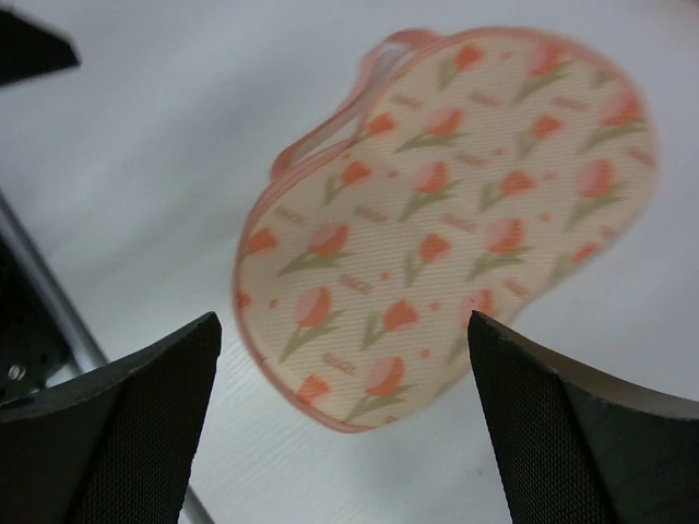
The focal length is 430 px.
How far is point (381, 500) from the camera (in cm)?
29.1
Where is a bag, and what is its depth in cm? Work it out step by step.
Position in the image: (459, 209)
Edges: (253, 358), (596, 52)
Apparent span = sqrt((596 - 253)^2 + (358 - 52)^2) = 460 px
True span ≈ 31.1 cm
Depth = focal length * true span / apparent span = 430 * 31.1 / 460 = 29.1 cm
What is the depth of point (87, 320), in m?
0.342
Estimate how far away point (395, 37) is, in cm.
36.4
